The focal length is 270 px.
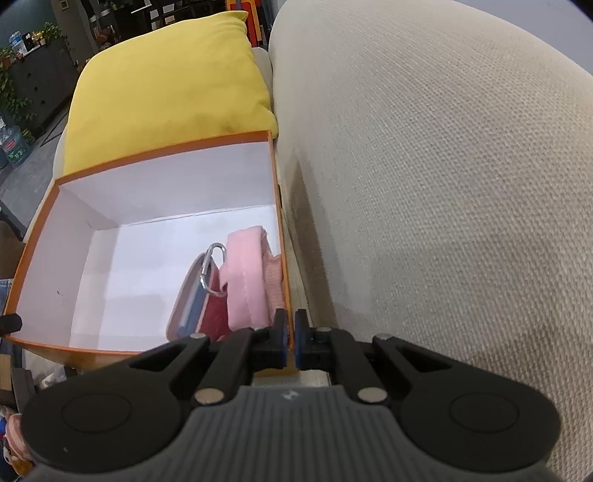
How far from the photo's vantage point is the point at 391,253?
0.496ft

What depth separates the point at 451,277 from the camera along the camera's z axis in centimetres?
11.1

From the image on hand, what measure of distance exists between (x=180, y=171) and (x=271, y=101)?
0.761 feet

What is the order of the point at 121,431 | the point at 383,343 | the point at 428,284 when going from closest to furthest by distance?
the point at 121,431 < the point at 383,343 < the point at 428,284

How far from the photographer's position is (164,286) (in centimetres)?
30.4

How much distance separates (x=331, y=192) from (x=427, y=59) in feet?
0.424

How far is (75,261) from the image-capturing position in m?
0.301

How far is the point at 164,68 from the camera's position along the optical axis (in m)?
0.369

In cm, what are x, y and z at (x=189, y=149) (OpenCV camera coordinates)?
(-11.3, -11.1, 27.8)

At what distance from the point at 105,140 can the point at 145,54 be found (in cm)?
18.8

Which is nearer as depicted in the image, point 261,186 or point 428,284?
point 428,284

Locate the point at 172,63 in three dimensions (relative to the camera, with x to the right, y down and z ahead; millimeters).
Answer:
(-209, -324, 370)

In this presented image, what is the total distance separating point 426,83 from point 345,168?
9.1cm

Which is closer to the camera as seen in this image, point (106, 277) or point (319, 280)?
point (319, 280)

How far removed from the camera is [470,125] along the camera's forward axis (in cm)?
10.0

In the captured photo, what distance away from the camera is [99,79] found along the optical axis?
14.74 inches

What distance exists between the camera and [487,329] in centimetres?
9.0

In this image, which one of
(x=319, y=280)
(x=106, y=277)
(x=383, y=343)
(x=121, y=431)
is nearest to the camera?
(x=121, y=431)

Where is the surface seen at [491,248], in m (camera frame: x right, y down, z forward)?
(0.080, -0.001, 0.092)

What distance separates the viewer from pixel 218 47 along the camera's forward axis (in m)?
0.383

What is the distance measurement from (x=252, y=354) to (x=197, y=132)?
1.275 ft

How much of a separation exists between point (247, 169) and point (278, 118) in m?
0.135

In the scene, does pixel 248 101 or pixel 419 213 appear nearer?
pixel 419 213
